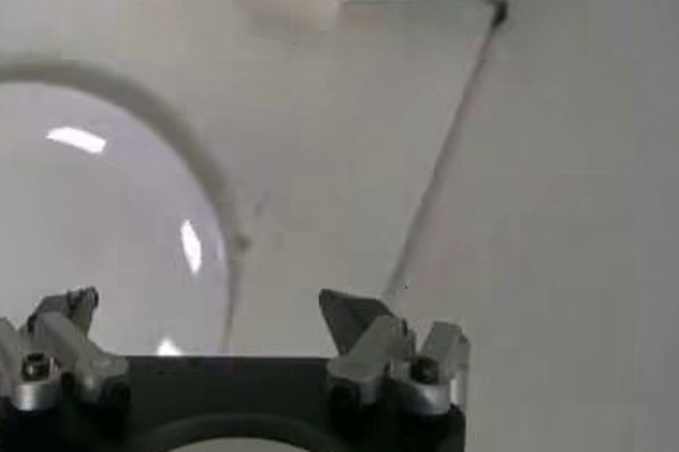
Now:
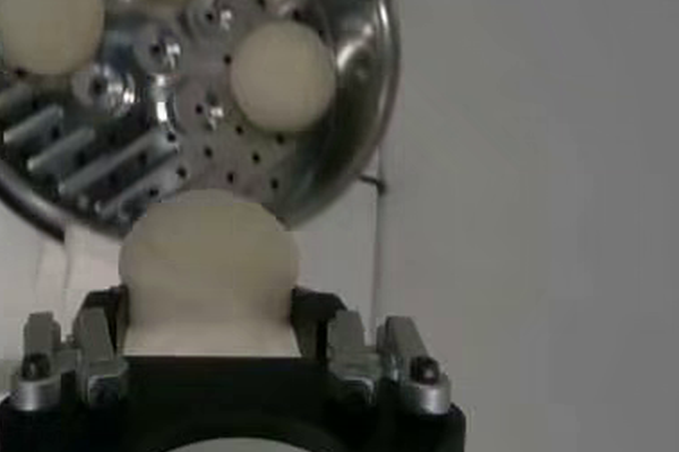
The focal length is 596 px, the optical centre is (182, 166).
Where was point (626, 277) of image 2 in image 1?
out of view
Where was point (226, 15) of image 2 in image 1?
out of view
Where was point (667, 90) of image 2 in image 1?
out of view
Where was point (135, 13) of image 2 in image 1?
out of view
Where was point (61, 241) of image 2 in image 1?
out of view
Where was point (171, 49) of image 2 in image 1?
out of view
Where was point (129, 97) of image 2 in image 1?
out of view
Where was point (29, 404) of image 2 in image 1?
on the gripper
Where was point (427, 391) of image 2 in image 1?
on the gripper
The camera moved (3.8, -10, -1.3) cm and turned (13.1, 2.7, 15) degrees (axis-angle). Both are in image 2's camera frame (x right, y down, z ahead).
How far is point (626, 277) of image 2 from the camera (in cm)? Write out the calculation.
Same point in image 1: out of view, so can't triangulate
Estimated depth ~ 35.8 cm
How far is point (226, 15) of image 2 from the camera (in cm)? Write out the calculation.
Same point in image 1: out of view, so can't triangulate
Estimated depth ~ 43.7 cm
